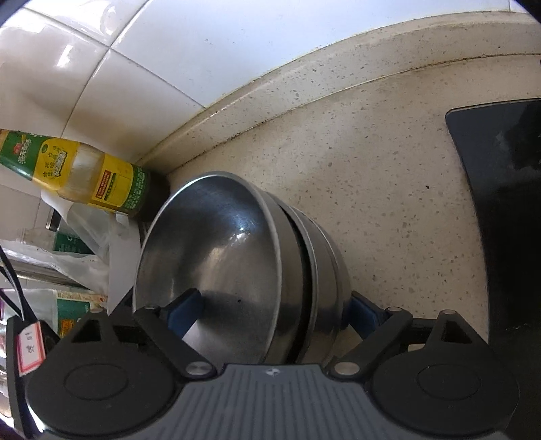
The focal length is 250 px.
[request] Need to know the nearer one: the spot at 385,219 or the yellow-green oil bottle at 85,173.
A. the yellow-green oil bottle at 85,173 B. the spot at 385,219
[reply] B
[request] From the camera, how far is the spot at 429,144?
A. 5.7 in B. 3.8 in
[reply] A
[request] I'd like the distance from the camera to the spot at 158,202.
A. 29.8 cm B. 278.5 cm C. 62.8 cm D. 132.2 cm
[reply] A
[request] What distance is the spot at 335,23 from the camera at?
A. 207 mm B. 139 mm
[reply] B
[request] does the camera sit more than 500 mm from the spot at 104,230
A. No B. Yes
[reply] A
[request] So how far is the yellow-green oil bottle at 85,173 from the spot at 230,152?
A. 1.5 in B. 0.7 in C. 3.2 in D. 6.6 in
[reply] D
